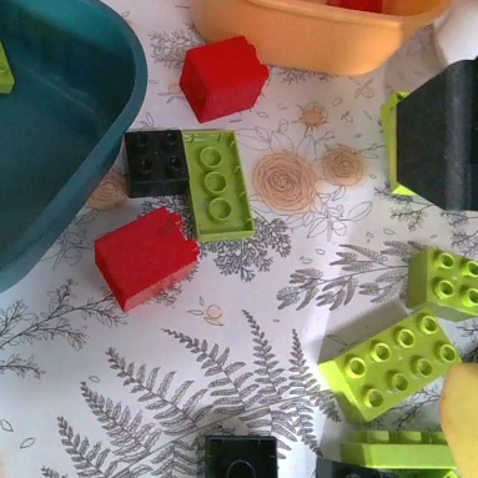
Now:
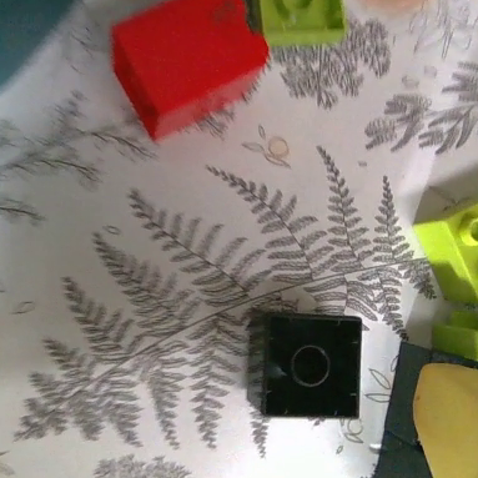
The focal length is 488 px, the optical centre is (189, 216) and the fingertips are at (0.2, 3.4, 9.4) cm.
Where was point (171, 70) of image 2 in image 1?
[135, 266]
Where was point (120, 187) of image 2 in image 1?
[100, 347]
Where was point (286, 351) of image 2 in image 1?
[222, 466]
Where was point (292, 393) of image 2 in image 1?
out of view
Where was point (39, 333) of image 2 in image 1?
[37, 463]
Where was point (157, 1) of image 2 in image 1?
[125, 221]
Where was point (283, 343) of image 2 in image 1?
[220, 460]
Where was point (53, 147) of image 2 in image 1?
[51, 319]
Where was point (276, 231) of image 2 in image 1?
[215, 374]
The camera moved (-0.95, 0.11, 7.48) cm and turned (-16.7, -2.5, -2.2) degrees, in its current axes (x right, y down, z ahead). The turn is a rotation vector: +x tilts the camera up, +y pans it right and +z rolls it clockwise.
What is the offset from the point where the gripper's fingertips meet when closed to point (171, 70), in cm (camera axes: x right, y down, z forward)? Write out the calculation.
In image 1: (135, 266)
Lens distortion: small
Corrected for the turn = (135, 266) rotated by (16.7, 2.5, 2.2) degrees = (157, 121)
Shift in y = 121 − 70 = 51 px
Pixels from centre = 121 − 216 = -95 px
Depth = (focal length × move down − pixels from centre × move ahead) ÷ shift = (488 × 0.11 − (-95) × 7.48) ÷ 51 = (53.68 − (-710.6)) ÷ 51 = 764.28 ÷ 51 = 15.0 cm
Right of the camera = (x − centre x) × depth ÷ focal length = (171 − 189) × 15.0 ÷ 488 = -0.6 cm
Down from the camera = (y − centre y) × depth ÷ focal length = (70 − 216) × 15.0 ÷ 488 = -4.5 cm
Offset = (right, down, depth) − fingertips = (-0.6, -4.5, 15.0) − (0.2, 3.4, 9.4) = (-0.8, -7.9, 5.6) cm
Between the fingers? no
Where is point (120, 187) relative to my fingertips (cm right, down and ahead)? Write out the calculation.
In image 1: (100, 347)
Lens distortion: small, but there's too little parallax to triangulate reliably
Depth by eye ≈ 17.1 cm
Right of the camera = (x − centre x) × depth ÷ focal length = (120 − 189) × 17.1 ÷ 488 = -2.4 cm
Down from the camera = (y − centre y) × depth ÷ focal length = (187 − 216) × 17.1 ÷ 488 = -1.0 cm
Offset = (right, down, depth) − fingertips = (-2.4, -1.0, 17.1) − (0.2, 3.4, 9.4) = (-2.6, -4.4, 7.7) cm
Between the fingers? no
